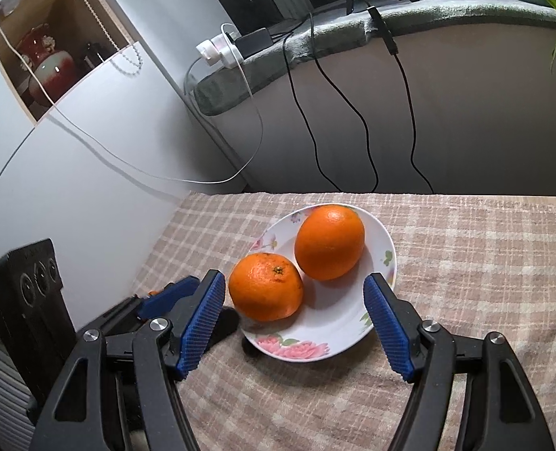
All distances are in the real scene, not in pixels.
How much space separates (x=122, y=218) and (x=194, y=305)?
0.489 m

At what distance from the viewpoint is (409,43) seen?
0.218 metres

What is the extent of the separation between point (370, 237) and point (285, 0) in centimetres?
110.2

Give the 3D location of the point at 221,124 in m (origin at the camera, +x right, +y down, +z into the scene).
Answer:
(-0.140, -0.242, 0.554)

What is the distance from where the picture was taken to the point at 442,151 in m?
0.323

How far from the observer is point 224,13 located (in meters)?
0.544

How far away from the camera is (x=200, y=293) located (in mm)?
97

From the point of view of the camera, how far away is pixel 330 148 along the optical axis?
17.66 inches

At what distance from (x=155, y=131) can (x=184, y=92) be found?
12.5 cm

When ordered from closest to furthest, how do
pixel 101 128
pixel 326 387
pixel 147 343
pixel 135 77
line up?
pixel 147 343, pixel 326 387, pixel 101 128, pixel 135 77

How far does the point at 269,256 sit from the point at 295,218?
7.5 cm

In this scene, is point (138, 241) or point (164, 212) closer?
point (138, 241)

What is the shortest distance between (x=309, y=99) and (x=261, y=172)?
0.293m

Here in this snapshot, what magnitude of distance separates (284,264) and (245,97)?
1.136ft

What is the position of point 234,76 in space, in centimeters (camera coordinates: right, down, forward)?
(-8.6, -28.1, 40.8)

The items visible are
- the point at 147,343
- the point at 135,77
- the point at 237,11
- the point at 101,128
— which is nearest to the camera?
the point at 147,343

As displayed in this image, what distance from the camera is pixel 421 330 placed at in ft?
0.229

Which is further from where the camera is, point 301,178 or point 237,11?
point 237,11

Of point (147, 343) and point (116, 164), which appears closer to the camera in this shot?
point (147, 343)

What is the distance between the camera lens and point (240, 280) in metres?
0.229

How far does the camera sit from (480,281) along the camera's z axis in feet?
0.558

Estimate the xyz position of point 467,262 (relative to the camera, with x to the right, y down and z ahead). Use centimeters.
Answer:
(18.2, 3.9, 18.8)

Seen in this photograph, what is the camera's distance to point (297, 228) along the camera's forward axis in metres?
0.302
